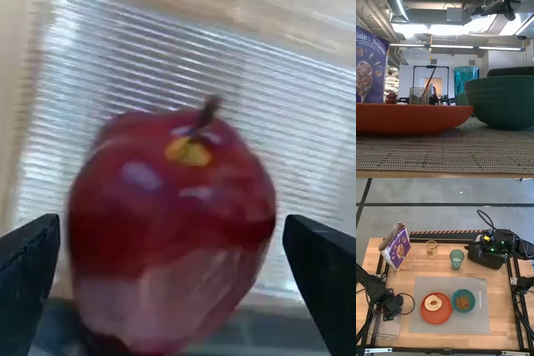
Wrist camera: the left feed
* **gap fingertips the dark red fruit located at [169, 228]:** 0.8 cm.
